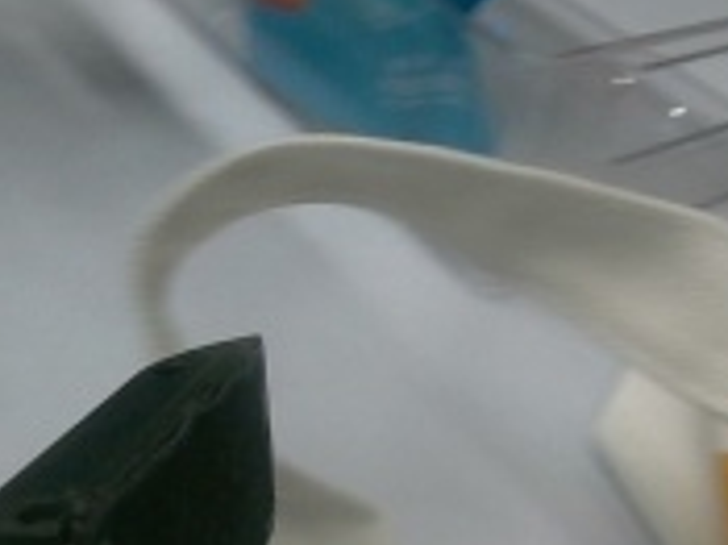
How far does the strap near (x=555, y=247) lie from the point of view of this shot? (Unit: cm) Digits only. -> 12
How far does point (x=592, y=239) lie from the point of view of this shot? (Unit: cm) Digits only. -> 11
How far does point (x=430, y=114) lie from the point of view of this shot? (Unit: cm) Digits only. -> 29
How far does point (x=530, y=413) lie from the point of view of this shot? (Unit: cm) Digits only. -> 24
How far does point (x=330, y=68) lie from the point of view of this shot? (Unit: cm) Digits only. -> 32
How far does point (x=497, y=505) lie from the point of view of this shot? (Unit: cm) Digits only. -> 21
